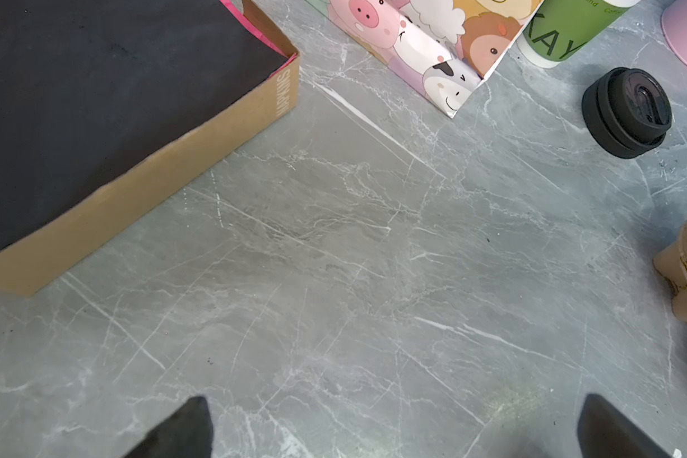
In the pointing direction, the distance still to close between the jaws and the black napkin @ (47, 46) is 17.5 cm.
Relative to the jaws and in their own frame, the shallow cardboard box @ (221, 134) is 11.5 cm left, 1.4 cm up and 17.6 cm forward.
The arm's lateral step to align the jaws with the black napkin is 20.7 cm left.
